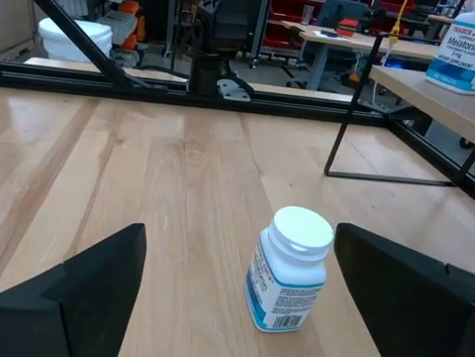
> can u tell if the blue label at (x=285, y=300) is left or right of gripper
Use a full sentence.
Compared with the jaws, the blue label at (x=285, y=300) is off to the right.
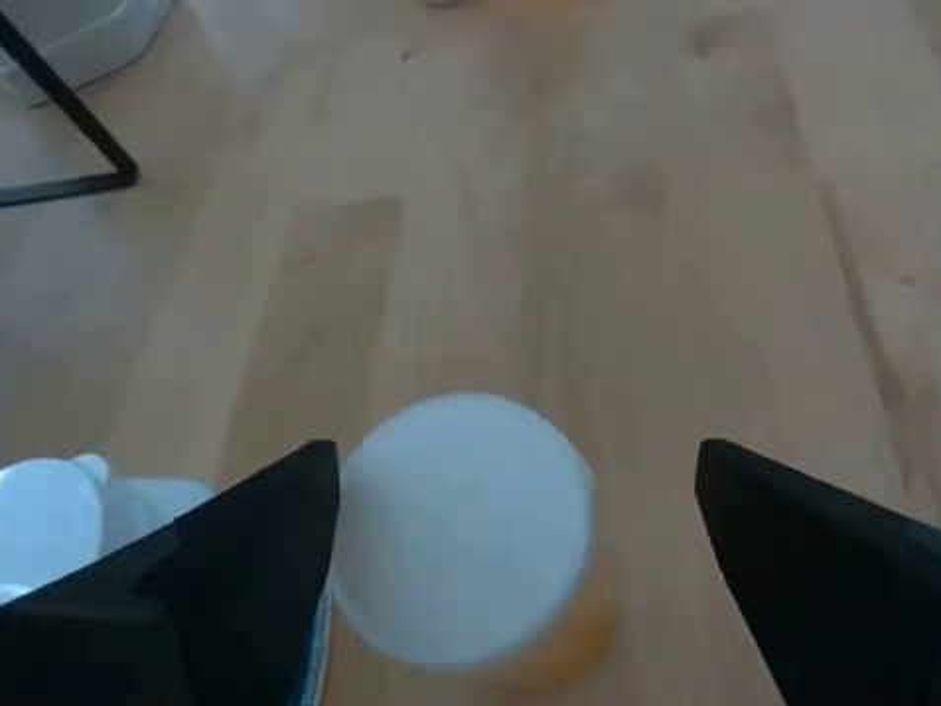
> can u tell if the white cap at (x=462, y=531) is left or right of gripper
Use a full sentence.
Compared with the jaws, the white cap at (x=462, y=531) is off to the left.
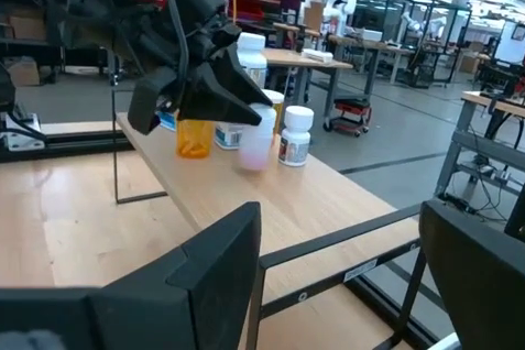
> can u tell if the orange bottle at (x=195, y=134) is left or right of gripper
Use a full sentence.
Compared with the jaws, the orange bottle at (x=195, y=134) is off to the left.
